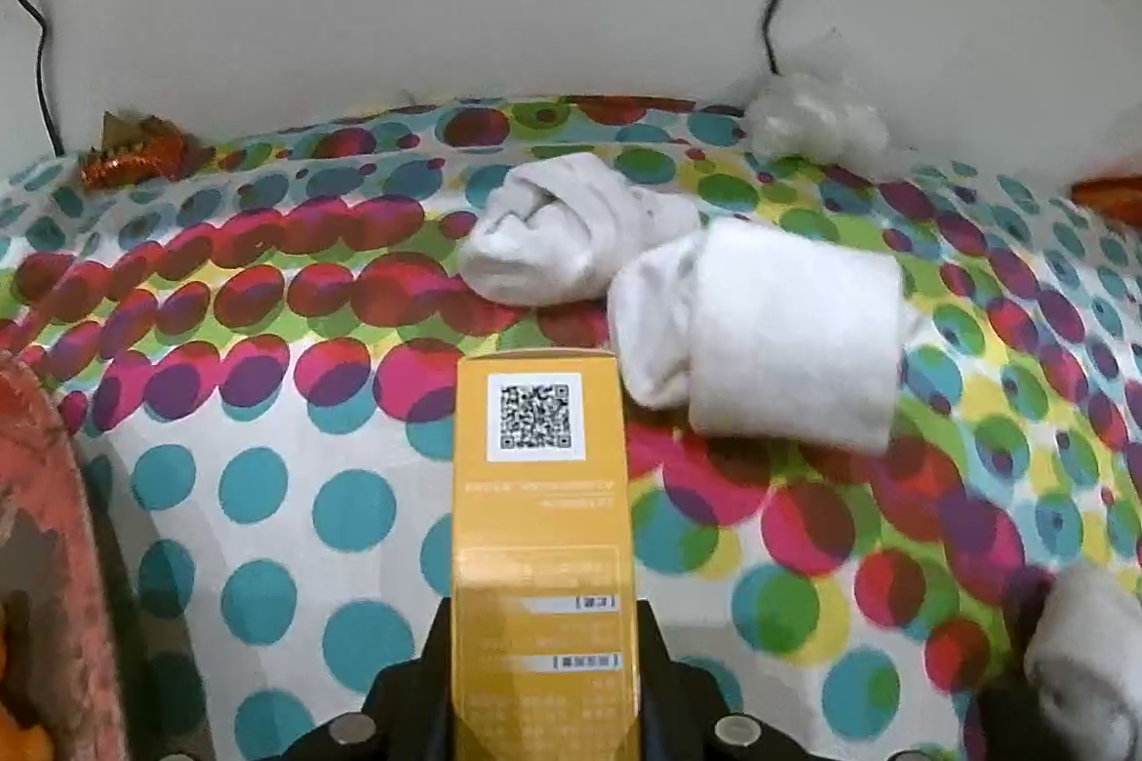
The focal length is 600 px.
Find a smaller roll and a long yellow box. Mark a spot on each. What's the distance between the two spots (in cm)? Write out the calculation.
Smaller roll: at (553, 231), depth: about 16.0 cm
Long yellow box: at (542, 612), depth: about 9.3 cm
Offset across the image: about 8.8 cm
Depth offset = 16.0 - 9.3 = 6.7 cm
Total distance = sqrt(offset across the image^2 + depth offset^2) = sqrt(8.8^2 + 6.7^2) = 11.1 cm
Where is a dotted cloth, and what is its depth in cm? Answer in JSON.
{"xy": [281, 522], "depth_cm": 15.7}
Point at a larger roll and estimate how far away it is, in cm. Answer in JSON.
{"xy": [767, 338], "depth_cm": 12.3}
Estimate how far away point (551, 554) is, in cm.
9.6
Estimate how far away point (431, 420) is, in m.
0.17
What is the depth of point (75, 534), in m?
0.12
